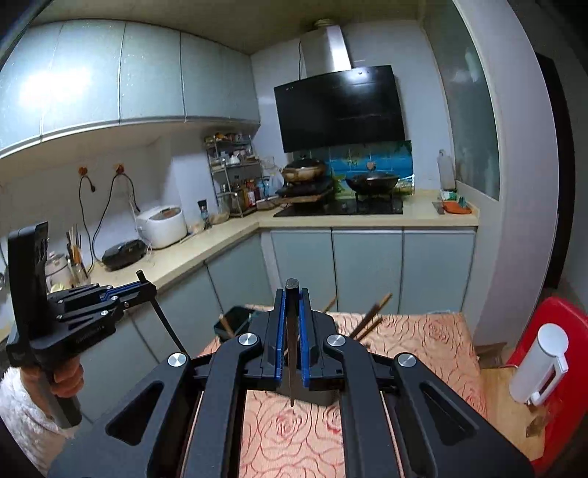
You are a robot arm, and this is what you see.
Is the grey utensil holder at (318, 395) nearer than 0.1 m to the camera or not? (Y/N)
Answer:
N
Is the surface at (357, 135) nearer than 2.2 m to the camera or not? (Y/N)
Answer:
Y
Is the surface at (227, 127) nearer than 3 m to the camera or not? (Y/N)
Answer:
Y
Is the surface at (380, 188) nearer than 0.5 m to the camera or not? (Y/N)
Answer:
N
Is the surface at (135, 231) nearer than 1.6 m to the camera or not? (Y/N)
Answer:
Y
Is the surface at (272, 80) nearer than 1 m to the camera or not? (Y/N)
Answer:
N
